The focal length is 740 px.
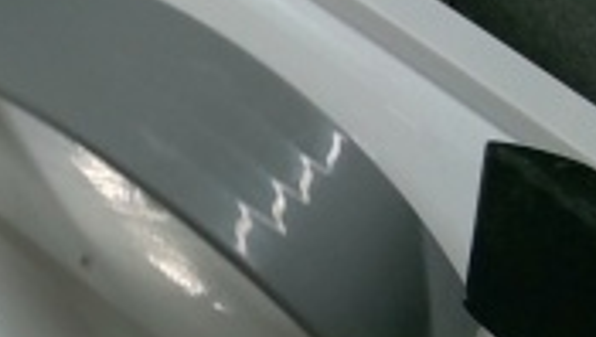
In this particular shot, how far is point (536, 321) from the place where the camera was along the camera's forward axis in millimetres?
93

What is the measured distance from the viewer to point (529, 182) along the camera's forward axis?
0.093 m

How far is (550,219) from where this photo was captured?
90 millimetres

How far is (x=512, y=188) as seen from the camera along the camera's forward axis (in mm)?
96

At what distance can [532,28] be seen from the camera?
1.426m

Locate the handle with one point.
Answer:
(185,151)

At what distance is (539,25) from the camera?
144.0 cm
